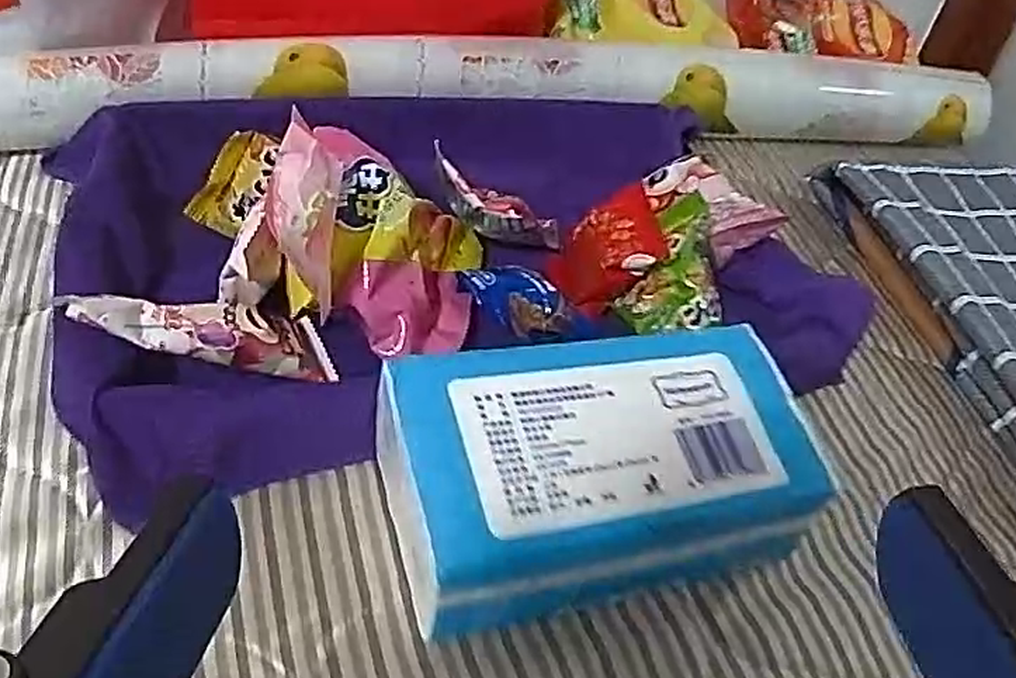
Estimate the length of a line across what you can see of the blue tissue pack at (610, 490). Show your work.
True size ≈ 9.5 cm
Opposite edges: (573, 342), (635, 589)
Size in pixels = √((635 - 573)² + (589 - 342)²) = 255 px
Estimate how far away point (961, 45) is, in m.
0.785
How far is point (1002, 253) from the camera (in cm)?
52.2
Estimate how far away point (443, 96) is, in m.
0.488
